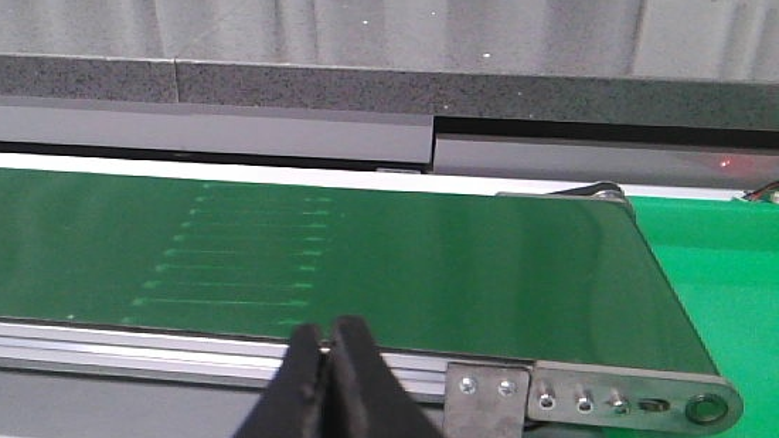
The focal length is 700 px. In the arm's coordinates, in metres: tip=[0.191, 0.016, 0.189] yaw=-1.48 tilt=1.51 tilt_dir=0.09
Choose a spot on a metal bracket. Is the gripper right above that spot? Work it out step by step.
Metal bracket: at (485, 393)
Where the gripper would land: below the image
Gap right in the image: about 0.068 m
Gap up in the image: about 0.141 m
Image right, in the arm's axes = (cos(yaw), sin(yaw)) = (cos(-1.48), sin(-1.48)) = (0.091, -0.996)
Image up, in the arm's axes = (-sin(yaw), cos(yaw)) = (0.996, 0.091)
Move = gap right * image right + gap up * image up = 0.068 * (0.091, -0.996) + 0.141 * (0.996, 0.091) = (0.147, -0.055) m
New position = tip + move = (0.191, 0.016) + (0.147, -0.055) = (0.338, -0.039) m
Distance to move = sqrt(0.147^2 + (-0.055)^2) = 0.157 m
Lined up (within 0.02 m)? 0.157 >= 0.02, so no
